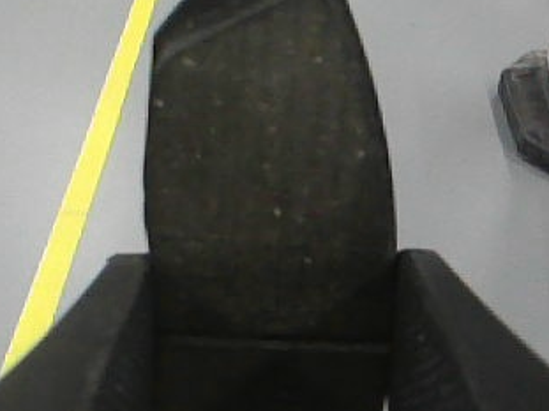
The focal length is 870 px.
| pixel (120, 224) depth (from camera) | 61.5 in |
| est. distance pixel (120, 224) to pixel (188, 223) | 57.6 in |
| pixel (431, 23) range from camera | 79.7 in |
